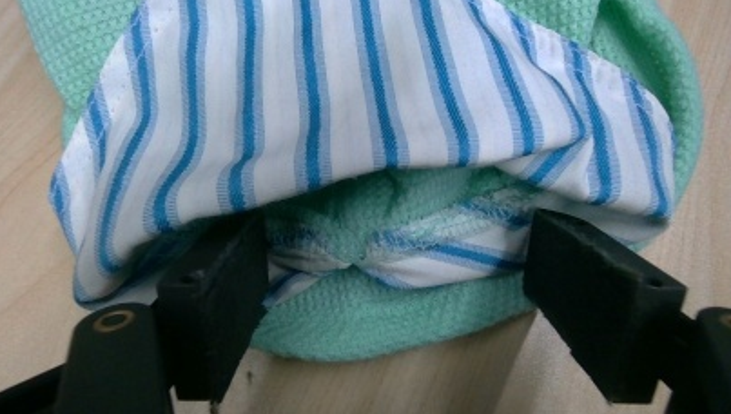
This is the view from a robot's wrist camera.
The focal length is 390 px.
**The spot at (48, 340) — depth? Measure in mm. Reply in plain English.**
It's roughly 100 millimetres from the lens.

**Which is more close to camera, the spot at (176, 39) or the spot at (655, 255)? Reply in plain English.**
Should be the spot at (176, 39).

**So how far away from us is the spot at (127, 128) in this picture? Measure in mm. Reply in plain English.**
Somewhere near 84 millimetres.

**Could you work out the distance between the spot at (421, 147) and the spot at (655, 255)? Measure in mm. Reply in plain English.**
It's about 80 millimetres.

**Tell me the distance from the viewpoint to the spot at (421, 147). Measure in mm. Reply in plain English.**
Close to 76 millimetres.

**How far does the spot at (487, 260) lie from the point of view of this shot? Measure in mm. Reply in plain English.**
The depth is 89 millimetres.

**What depth does the camera see the spot at (516, 80) at? Measure in mm. Reply in plain English.**
I'd estimate 82 millimetres.

